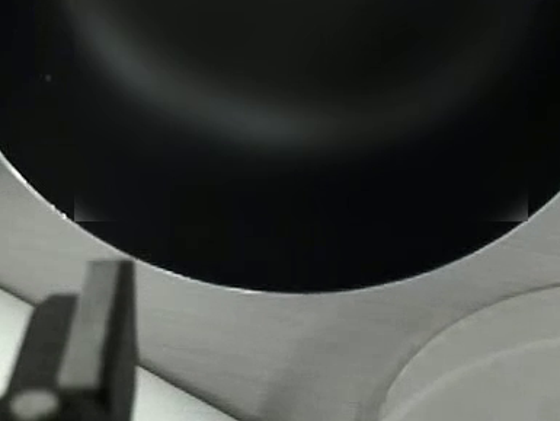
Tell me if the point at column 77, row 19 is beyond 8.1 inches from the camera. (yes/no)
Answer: Yes
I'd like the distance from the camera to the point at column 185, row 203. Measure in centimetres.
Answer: Its depth is about 47.0 centimetres.
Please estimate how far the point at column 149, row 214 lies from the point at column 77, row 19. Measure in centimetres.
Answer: Looks like 9.4 centimetres.
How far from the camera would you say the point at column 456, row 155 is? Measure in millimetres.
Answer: The depth is 463 millimetres.
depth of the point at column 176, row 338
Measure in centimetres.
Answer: The camera is 58.8 centimetres from the point at column 176, row 338.
